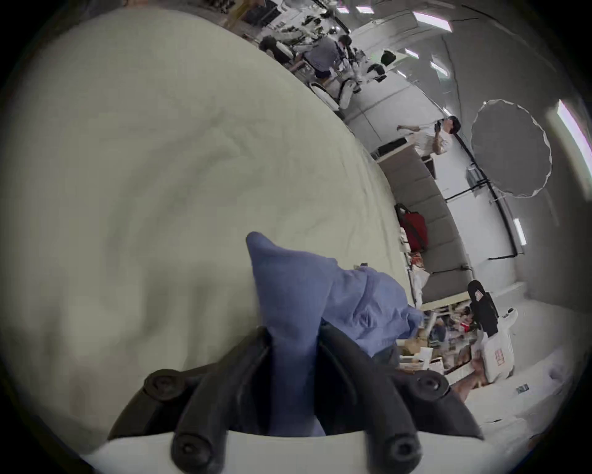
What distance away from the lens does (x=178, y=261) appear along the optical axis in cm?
11.1

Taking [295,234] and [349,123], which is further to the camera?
[349,123]

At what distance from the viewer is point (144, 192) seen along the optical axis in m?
0.102

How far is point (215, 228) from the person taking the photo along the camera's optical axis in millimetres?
143

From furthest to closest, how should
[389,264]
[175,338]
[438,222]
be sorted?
[438,222] > [389,264] > [175,338]

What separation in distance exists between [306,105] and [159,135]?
546 mm

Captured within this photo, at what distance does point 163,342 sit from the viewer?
3.22 inches

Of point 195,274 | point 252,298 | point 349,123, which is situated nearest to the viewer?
point 195,274

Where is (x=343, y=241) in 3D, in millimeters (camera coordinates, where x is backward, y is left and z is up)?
(-304, -83, -6)

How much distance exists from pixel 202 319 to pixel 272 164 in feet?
0.683

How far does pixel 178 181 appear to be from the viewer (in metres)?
0.128

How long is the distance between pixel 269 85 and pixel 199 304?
20.61 inches

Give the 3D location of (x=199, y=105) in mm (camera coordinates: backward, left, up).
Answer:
(-168, 129, 178)

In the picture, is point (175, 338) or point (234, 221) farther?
point (234, 221)

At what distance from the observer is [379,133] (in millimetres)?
2419

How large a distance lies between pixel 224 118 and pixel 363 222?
378mm

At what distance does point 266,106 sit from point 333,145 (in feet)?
0.897

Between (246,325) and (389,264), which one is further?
(389,264)

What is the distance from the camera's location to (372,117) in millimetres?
2503

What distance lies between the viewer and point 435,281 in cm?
79.7

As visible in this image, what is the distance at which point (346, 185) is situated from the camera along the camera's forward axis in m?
0.435

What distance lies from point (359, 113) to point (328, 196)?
350.9 centimetres

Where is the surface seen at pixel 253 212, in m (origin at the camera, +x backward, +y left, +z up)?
(-0.181, 0.045, 0.027)
